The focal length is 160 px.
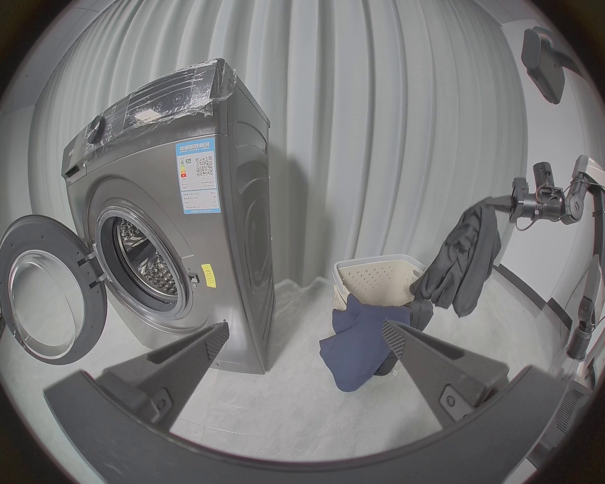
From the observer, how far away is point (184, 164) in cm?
19.6

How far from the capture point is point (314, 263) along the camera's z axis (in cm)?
94.9

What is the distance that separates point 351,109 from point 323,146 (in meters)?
0.22

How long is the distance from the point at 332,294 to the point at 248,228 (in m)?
0.74

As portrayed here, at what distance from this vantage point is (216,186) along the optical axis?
21.4 cm

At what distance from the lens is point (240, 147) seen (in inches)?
10.45

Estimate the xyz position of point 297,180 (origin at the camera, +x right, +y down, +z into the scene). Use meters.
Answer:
(-0.021, -0.284, 0.728)

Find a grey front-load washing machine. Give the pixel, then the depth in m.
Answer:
(189, 252), 0.267 m

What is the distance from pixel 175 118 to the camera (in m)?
0.16

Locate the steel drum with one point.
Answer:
(141, 264)

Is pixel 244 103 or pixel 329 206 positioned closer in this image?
pixel 244 103

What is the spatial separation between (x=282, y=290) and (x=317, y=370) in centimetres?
49.7

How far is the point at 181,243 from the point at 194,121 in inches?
8.13

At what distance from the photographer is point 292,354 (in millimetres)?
588

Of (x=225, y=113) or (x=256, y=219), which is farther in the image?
(x=256, y=219)

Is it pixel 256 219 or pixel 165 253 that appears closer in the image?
pixel 165 253

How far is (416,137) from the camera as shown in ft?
2.08

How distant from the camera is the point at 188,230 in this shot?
0.796ft

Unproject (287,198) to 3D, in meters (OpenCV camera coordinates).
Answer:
(-0.074, -0.219, 0.805)
